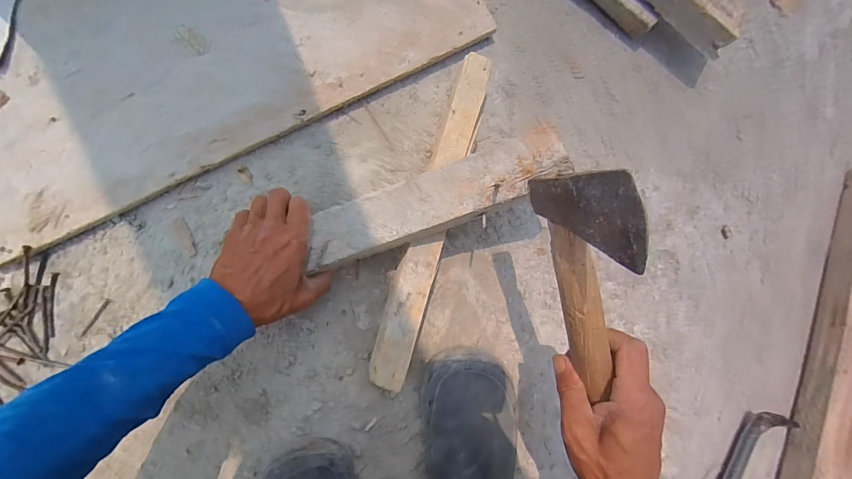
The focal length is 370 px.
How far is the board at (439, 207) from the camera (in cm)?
36.2
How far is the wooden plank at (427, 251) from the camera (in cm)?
40.3
